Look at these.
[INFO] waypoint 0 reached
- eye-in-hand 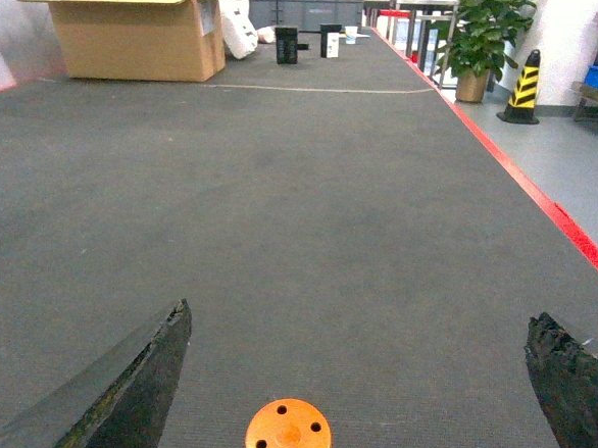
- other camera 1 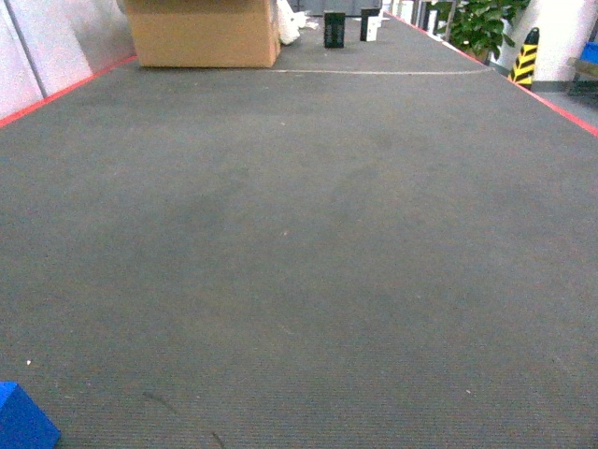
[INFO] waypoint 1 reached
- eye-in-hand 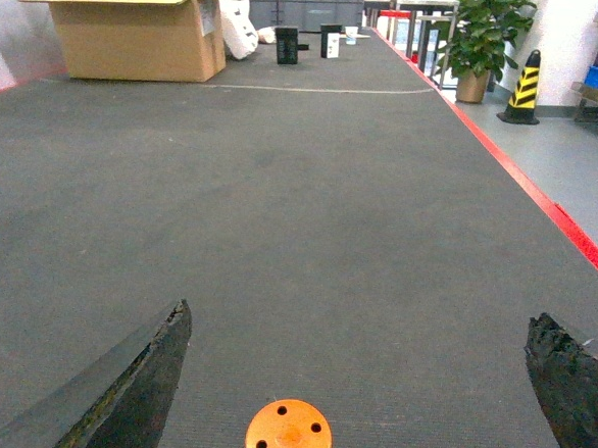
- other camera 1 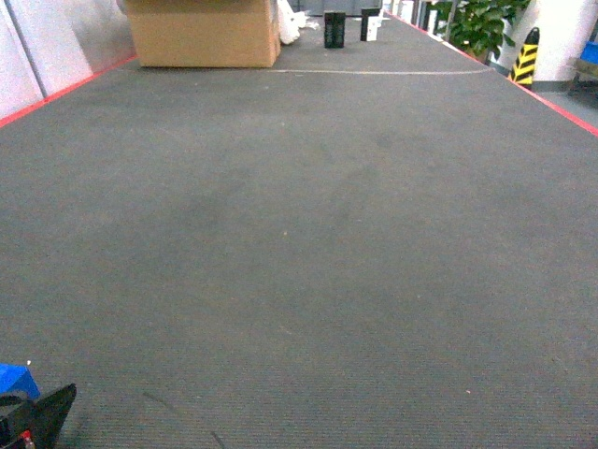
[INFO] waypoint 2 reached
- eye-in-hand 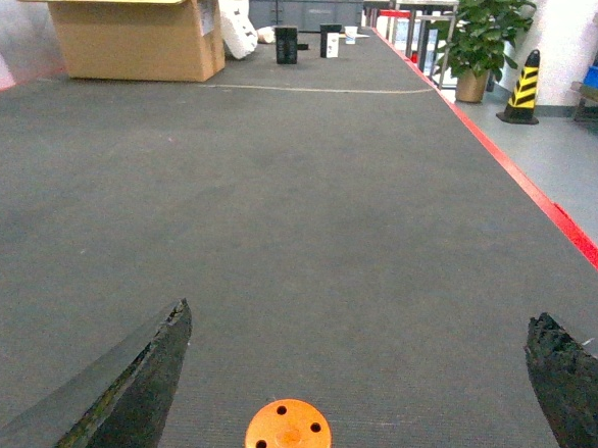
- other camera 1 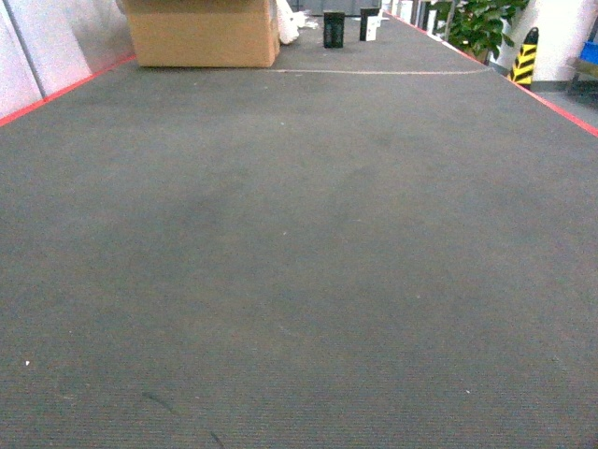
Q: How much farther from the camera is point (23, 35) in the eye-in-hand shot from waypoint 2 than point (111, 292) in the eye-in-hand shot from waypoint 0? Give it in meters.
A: 0.928 m.
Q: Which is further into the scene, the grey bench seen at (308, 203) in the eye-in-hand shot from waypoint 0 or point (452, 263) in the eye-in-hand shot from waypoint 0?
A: The grey bench seen at (308, 203) in the eye-in-hand shot from waypoint 0.
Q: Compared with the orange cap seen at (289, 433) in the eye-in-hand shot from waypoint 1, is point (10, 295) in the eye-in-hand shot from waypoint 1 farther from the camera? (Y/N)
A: Y.
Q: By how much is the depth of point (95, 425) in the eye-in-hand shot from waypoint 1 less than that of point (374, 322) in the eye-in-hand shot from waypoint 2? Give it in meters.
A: 0.339 m.
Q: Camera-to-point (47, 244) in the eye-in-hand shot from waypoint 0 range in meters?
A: 0.515 m.
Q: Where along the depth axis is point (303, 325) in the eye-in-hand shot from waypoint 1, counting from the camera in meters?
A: 0.393 m.
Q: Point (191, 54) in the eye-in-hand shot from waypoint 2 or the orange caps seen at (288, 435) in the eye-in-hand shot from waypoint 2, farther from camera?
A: Point (191, 54) in the eye-in-hand shot from waypoint 2.
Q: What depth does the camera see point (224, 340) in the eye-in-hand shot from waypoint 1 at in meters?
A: 0.375 m.
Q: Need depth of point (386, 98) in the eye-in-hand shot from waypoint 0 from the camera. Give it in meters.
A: 1.204 m.
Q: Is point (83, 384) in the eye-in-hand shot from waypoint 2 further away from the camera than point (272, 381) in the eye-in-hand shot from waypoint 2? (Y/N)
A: N.
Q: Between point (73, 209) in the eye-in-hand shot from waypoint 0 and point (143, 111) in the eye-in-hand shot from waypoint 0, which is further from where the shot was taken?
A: Point (143, 111) in the eye-in-hand shot from waypoint 0.
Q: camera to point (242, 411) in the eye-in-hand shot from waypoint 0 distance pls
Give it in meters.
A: 0.311 m.
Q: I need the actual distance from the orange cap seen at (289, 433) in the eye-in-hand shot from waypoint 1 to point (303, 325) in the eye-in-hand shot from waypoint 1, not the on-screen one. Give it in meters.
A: 0.177 m.
